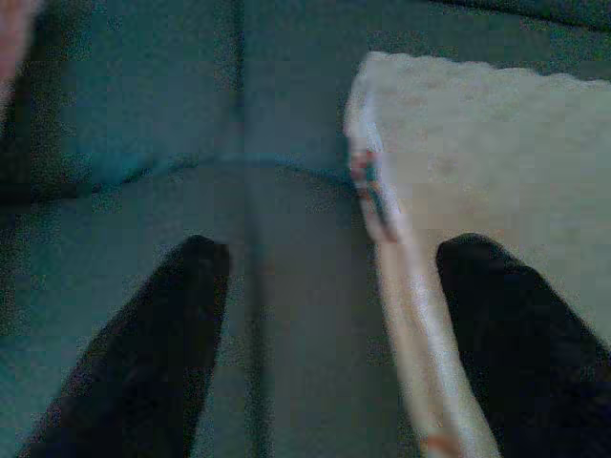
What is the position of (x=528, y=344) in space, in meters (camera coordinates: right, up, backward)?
(0.038, -0.021, -0.066)

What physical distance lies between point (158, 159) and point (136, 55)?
9.6 centimetres

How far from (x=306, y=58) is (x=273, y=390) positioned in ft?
0.84

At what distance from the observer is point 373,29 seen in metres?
0.36

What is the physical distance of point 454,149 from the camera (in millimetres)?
194

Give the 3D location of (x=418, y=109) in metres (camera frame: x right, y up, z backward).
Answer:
(0.060, 0.062, -0.205)

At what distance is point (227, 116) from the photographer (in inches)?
10.44

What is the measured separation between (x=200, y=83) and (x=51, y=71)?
0.09 m

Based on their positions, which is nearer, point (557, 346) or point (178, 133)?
point (557, 346)

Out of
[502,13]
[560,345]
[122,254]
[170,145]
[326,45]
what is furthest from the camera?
[502,13]

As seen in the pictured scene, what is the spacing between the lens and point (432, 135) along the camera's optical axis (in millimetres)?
197

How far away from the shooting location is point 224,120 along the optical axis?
263 millimetres

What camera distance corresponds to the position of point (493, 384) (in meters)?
0.07

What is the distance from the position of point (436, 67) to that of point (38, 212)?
236 millimetres

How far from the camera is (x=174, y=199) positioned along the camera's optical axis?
21.6 centimetres

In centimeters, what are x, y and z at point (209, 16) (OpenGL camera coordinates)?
(-8.3, 17.9, -33.1)

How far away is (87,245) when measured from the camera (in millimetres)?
188

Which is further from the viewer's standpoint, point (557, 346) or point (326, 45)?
point (326, 45)

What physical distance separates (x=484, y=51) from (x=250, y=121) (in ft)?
0.85

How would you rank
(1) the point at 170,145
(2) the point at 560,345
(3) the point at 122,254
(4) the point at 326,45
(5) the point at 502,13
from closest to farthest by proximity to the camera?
(2) the point at 560,345 → (3) the point at 122,254 → (1) the point at 170,145 → (4) the point at 326,45 → (5) the point at 502,13

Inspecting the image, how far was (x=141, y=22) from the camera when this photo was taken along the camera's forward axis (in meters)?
0.30

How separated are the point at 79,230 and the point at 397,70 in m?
0.19

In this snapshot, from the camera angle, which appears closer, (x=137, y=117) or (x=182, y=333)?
(x=182, y=333)
